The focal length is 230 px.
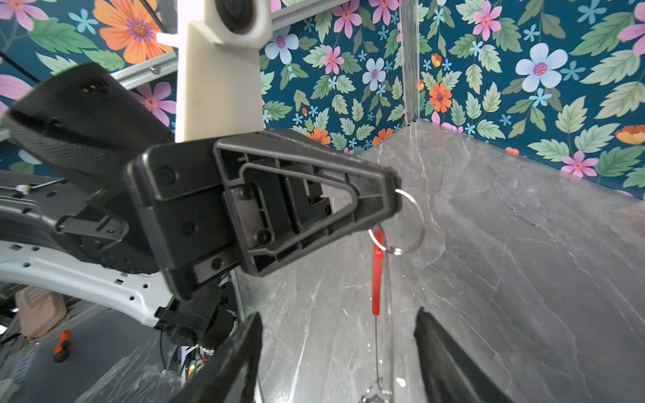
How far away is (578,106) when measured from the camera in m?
0.441

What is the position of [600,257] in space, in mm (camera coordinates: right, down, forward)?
(424, 96, 365)

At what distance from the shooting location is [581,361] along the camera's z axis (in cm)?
29.1

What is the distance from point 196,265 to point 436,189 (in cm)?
54.0

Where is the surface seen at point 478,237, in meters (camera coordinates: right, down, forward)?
(0.270, 0.079, 0.439)

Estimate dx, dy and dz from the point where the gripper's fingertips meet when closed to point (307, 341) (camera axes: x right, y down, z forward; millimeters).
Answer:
(-52, 187, 297)

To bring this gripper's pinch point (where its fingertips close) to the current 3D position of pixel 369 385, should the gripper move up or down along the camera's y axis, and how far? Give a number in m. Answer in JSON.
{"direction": "down", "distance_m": 0.209}

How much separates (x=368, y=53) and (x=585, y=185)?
59.1cm

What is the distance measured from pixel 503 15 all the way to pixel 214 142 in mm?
636

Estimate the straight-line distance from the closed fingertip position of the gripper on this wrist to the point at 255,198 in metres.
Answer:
0.067

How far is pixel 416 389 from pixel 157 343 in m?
0.586

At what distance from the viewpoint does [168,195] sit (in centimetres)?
9.8

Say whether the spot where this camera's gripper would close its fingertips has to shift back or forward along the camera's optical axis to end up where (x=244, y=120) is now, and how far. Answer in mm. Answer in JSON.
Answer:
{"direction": "forward", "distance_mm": 46}

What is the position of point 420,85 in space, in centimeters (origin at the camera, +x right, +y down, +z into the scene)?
(27.3, -34.0, 75.8)

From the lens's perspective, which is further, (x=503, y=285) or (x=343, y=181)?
(x=503, y=285)

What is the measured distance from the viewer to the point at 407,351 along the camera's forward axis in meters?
0.073

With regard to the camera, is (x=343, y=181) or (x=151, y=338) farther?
(x=151, y=338)

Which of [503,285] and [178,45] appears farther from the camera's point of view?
[503,285]

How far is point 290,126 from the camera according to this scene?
0.655 meters

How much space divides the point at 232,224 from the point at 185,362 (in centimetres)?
45.9

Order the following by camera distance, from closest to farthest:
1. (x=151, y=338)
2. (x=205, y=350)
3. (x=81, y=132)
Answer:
1. (x=81, y=132)
2. (x=205, y=350)
3. (x=151, y=338)

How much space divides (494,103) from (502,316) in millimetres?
476

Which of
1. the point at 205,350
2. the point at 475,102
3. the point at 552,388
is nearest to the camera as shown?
the point at 552,388

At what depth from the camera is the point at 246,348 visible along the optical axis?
0.081 m

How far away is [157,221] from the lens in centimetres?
9.6

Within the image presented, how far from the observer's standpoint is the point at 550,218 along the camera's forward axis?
43.0 cm

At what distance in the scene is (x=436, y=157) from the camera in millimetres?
630
